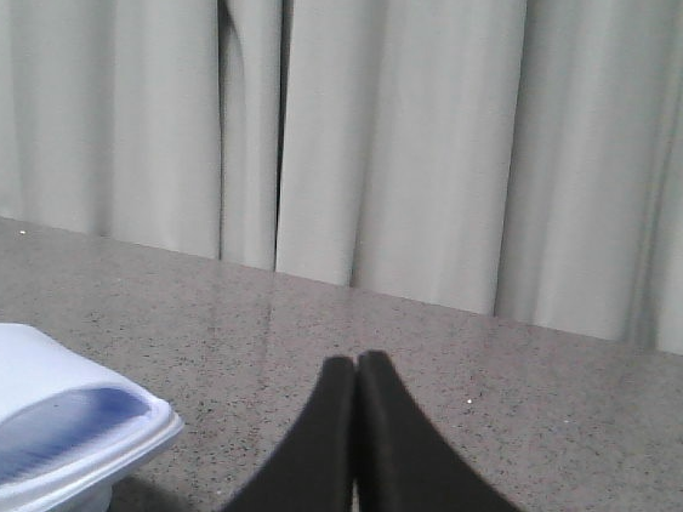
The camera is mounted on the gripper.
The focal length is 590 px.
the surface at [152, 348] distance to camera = 502 millimetres
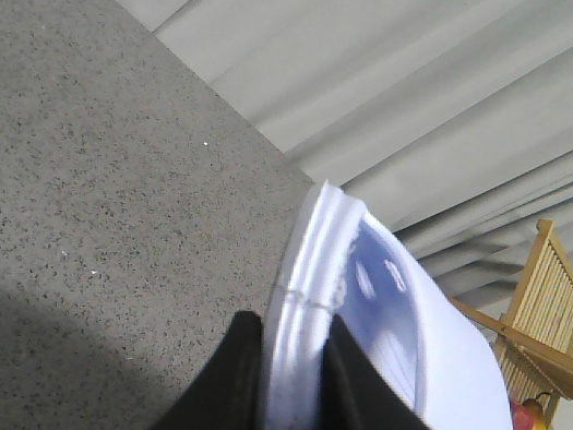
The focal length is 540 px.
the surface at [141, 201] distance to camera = 442 millimetres
